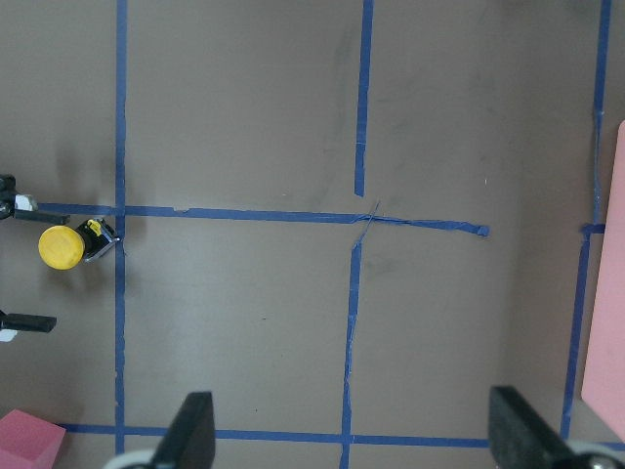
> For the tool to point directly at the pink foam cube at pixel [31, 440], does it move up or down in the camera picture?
down
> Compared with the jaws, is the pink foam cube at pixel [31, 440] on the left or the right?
left
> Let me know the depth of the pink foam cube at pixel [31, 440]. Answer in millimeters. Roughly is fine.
452 mm
